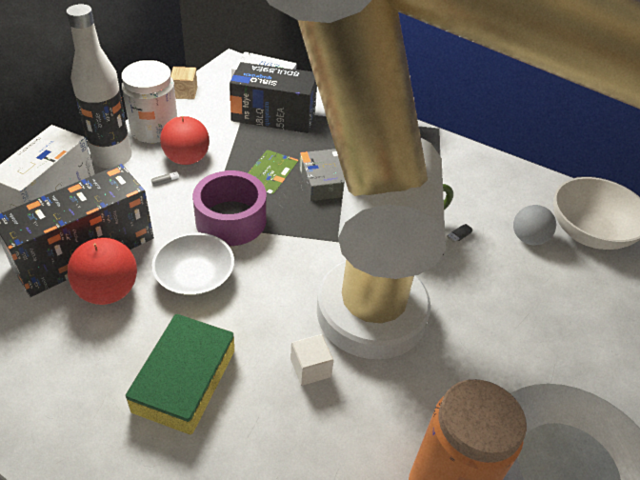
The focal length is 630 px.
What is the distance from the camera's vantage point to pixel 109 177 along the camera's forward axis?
0.773 meters

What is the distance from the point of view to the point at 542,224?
2.697 ft

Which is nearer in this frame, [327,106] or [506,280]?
[327,106]

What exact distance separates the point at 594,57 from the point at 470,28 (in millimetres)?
105

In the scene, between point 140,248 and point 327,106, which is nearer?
point 327,106

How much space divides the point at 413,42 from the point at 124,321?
926 mm

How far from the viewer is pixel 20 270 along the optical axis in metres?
0.709

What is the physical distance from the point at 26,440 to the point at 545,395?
0.541 metres

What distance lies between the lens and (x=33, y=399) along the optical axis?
2.145 ft

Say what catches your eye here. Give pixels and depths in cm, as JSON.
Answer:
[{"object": "jar", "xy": [149, 99], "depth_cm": 89.8}, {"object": "ball", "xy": [534, 225], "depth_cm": 82.3}, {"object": "card", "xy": [272, 170], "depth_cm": 93.1}, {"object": "sponge", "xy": [181, 373], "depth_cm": 64.9}]

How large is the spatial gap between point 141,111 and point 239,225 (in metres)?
0.259

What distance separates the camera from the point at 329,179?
2.890ft

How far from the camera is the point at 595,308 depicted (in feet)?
2.598

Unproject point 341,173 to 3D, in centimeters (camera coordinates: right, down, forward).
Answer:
(3.0, -9.3, 89.1)

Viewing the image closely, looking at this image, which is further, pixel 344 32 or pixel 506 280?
pixel 506 280

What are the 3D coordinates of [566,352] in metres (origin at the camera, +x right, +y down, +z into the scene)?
(0.282, 0.130, 0.743)

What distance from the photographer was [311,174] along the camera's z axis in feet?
2.906

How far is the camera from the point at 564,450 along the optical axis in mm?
654
